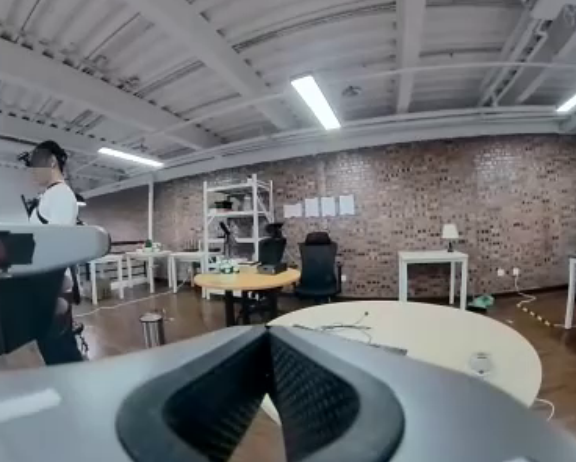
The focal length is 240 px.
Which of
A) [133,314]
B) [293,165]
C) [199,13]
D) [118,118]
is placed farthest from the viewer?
[293,165]

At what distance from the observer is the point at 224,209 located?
142.94 inches

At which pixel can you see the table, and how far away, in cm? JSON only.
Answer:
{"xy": [453, 343], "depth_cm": 69.2}

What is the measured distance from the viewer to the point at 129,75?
77.50 inches

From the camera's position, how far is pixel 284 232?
3.839m

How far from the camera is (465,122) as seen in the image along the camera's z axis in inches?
108.00

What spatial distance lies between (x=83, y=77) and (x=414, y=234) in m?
4.555

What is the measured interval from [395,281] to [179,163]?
4323mm

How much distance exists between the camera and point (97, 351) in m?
1.765

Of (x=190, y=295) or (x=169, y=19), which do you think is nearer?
(x=169, y=19)

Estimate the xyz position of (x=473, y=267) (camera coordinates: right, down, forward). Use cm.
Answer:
(256.5, 53.7, 283.5)

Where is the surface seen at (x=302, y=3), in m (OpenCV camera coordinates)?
(0.155, -1.789, 1.386)

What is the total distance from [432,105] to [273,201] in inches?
115.41

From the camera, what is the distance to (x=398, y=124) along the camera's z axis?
9.274ft

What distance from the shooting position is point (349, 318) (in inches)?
40.64

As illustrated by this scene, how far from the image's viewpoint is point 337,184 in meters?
3.503

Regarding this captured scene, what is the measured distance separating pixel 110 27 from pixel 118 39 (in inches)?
6.82

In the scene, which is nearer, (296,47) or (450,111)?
(296,47)
